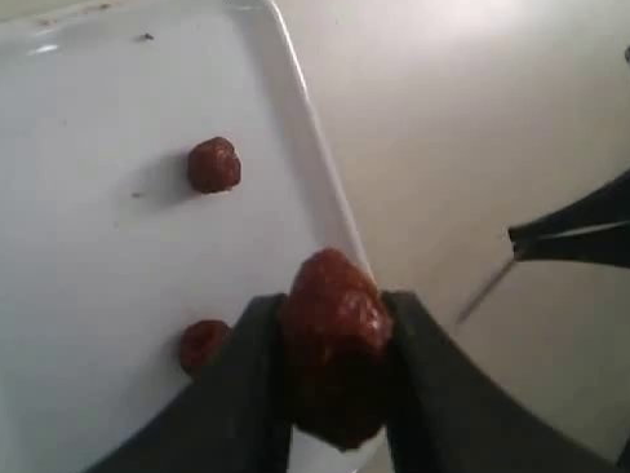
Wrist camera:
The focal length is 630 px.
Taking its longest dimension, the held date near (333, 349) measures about 1.3 inches.
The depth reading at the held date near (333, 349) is 3.9 inches.
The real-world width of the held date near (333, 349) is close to 0.7 inches.
